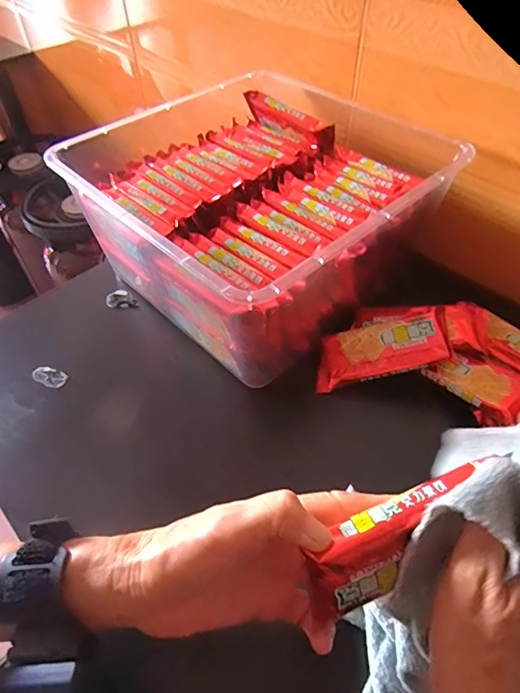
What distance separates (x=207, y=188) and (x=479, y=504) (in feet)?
1.21

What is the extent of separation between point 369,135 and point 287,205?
0.523 ft

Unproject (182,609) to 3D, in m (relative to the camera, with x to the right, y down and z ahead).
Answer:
(-0.040, 0.136, 0.236)

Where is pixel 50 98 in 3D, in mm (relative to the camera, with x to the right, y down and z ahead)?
(-552, -652, 1199)

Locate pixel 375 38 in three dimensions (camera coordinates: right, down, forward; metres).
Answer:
(0.114, -0.305, 0.451)

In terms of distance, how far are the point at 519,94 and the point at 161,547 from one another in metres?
0.44

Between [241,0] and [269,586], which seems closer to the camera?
[269,586]

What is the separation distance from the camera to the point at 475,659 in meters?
0.21

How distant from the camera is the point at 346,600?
0.23 metres

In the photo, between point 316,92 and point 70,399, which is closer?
point 70,399

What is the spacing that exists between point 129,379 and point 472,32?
440mm

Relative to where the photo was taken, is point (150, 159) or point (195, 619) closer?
point (195, 619)

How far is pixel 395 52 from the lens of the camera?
444 millimetres

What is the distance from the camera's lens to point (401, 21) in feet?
1.40

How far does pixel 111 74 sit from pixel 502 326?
124.2 centimetres

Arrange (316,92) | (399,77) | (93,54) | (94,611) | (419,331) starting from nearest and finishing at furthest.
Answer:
(94,611)
(419,331)
(399,77)
(316,92)
(93,54)

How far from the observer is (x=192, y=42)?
1361 mm

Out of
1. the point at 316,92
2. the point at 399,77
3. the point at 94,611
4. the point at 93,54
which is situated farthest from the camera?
the point at 93,54

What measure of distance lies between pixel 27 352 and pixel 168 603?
316 millimetres

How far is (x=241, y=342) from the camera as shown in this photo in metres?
0.36

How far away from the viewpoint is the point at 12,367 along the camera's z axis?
0.44 m

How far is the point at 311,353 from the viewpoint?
1.424 ft

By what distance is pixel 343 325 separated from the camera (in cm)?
45.6
